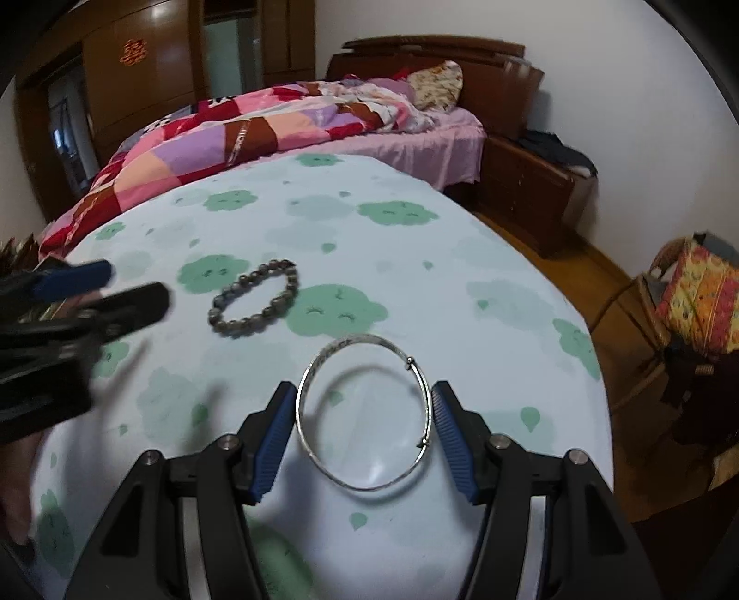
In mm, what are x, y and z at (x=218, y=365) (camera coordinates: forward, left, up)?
(150, 83, -30)

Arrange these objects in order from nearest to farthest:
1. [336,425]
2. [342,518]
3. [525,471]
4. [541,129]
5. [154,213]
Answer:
1. [525,471]
2. [342,518]
3. [336,425]
4. [154,213]
5. [541,129]

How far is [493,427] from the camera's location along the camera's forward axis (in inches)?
4.67

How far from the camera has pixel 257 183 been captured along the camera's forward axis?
294 mm

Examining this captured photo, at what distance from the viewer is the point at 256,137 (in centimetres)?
74.8

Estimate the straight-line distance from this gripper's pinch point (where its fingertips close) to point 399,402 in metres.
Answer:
0.02

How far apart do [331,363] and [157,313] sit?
0.303 feet

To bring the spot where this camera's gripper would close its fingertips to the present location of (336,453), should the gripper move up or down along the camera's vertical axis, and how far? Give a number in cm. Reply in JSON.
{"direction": "down", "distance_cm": 2.7}

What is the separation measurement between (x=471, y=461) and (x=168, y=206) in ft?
1.28

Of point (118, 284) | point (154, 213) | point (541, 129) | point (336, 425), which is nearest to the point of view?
point (336, 425)

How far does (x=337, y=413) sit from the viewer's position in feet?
0.43

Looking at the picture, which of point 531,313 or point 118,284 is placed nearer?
point 531,313

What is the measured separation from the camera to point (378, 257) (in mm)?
203

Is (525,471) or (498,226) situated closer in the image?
(525,471)

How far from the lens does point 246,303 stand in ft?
0.59

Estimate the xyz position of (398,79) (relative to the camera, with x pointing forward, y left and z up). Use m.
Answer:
(1.293, -0.233, 1.467)

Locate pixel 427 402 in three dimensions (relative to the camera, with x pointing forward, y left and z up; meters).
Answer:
(0.123, -0.030, -0.040)

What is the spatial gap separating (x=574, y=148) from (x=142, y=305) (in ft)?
5.84

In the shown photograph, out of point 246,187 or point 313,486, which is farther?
point 246,187

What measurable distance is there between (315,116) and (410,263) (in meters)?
1.01

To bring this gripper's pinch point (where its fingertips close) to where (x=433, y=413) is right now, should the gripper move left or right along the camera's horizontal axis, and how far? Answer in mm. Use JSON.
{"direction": "right", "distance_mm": 31}

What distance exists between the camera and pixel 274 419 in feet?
0.29

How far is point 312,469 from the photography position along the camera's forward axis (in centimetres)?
11.4

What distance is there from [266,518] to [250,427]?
2.15 inches

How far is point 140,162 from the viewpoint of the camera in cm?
59.4

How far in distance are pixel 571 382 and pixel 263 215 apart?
0.28 metres

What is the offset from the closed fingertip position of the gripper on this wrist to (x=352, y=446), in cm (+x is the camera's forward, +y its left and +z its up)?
(-0.8, 0.5, -2.4)
